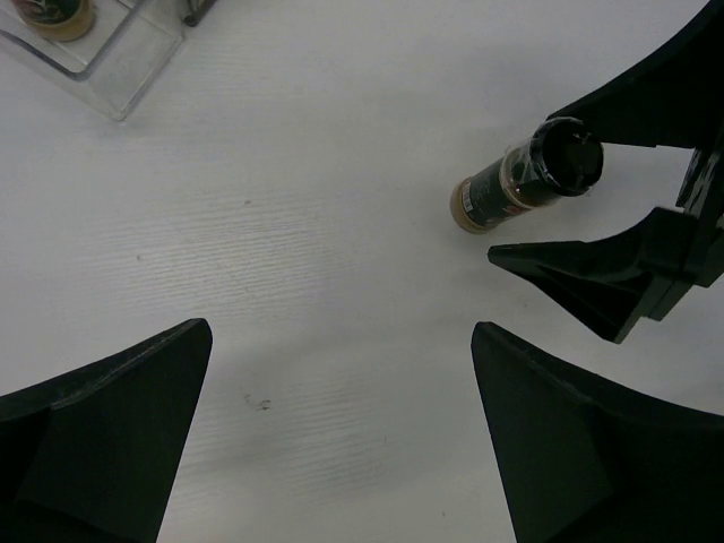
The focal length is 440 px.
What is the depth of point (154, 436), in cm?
11.0
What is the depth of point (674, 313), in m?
0.34
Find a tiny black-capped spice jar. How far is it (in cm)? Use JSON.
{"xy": [557, 164], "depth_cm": 21.3}
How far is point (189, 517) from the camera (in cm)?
26.4
